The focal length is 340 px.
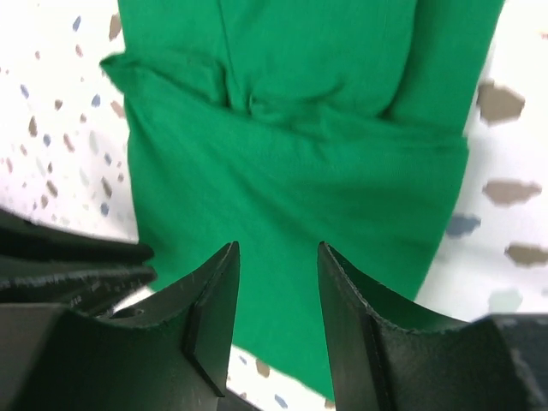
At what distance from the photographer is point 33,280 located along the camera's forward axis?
19.0cm

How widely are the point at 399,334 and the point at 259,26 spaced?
0.173 metres

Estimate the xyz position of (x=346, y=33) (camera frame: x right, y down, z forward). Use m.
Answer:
(0.030, -0.081, 0.153)

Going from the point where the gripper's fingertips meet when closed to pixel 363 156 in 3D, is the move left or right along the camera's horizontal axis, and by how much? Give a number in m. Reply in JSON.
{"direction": "right", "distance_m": 0.040}

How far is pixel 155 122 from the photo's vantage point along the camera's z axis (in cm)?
22.8

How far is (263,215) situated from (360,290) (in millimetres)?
118

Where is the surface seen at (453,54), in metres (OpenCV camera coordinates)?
(0.070, -0.064, 0.136)

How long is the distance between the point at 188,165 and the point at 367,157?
0.121 metres

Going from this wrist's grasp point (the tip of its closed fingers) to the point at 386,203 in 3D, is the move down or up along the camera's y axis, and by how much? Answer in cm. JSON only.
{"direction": "up", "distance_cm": 2.1}

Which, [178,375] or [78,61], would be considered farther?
[78,61]

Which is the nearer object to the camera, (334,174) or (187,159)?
(334,174)

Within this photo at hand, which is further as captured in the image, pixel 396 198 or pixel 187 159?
pixel 187 159

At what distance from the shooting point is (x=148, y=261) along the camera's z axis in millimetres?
288

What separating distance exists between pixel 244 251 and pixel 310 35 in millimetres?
134

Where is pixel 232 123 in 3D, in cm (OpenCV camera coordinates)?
(-2.7, -4.8, 18.6)

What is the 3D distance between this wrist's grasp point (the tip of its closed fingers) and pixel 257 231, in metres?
0.063

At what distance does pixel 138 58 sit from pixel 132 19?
0.026 meters

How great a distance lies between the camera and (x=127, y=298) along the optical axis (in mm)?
235

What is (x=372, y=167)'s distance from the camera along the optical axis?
154 millimetres

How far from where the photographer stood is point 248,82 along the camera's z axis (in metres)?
0.183

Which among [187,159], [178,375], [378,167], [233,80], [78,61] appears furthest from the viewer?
[78,61]

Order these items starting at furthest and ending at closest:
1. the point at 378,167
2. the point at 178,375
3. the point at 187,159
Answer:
1. the point at 187,159
2. the point at 378,167
3. the point at 178,375

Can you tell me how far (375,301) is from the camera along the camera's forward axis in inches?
3.24

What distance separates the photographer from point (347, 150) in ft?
0.527

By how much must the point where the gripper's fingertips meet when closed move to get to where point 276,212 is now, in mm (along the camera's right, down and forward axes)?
(-1, -17, 49)

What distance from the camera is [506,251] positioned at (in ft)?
0.506
